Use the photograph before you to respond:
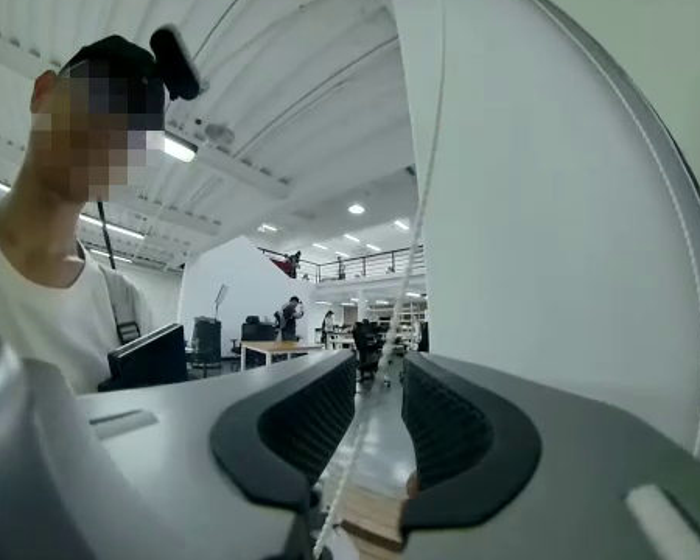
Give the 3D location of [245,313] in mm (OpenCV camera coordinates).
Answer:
(-2093, 698, 4622)

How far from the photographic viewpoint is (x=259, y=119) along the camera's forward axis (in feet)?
4.864

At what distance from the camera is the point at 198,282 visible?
411.9cm

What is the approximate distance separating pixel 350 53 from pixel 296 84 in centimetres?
41.9

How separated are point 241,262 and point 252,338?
1.510m

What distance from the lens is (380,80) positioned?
1.129 meters

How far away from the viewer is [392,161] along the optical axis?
1612 millimetres

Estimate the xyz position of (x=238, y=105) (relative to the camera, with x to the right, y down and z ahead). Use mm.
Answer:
(-841, -1204, 1341)

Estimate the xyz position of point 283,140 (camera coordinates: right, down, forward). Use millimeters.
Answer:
(-580, -1132, 1728)

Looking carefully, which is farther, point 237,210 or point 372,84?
point 237,210

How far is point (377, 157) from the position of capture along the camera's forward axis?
5.538ft

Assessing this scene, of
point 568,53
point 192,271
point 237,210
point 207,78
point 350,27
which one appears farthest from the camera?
point 192,271

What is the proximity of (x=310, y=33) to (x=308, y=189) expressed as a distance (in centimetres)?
137.8

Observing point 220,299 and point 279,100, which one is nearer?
point 279,100

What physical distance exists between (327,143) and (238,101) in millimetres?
767

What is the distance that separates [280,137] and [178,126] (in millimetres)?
899

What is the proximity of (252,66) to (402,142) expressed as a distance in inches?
45.67

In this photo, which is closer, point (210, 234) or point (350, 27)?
point (350, 27)

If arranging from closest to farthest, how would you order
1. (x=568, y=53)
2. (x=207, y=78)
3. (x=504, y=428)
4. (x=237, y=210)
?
1. (x=504, y=428)
2. (x=568, y=53)
3. (x=207, y=78)
4. (x=237, y=210)

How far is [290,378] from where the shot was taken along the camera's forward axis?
8.1 cm

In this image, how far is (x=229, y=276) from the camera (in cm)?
442.8

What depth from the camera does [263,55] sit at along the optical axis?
3.190 feet

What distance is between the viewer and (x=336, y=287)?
15.729 ft
